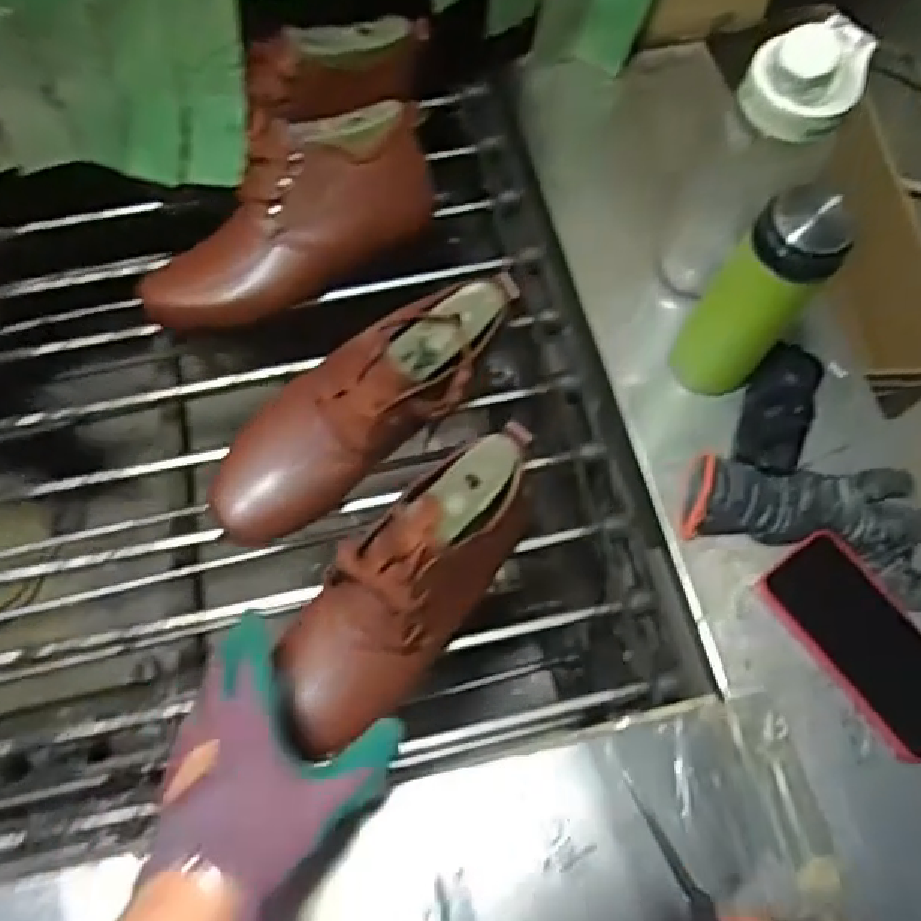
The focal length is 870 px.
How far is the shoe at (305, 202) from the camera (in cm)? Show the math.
Edge pixels: (140, 299), (418, 135)
Physical size across the view ≈ 27.3 cm
Apparent size = sqrt((418 - 140)^2 + (299 - 135)^2) = 323 px
Distance = focal length * physical size / apparent size = 870 * 27.3 / 323 = 73.5 cm
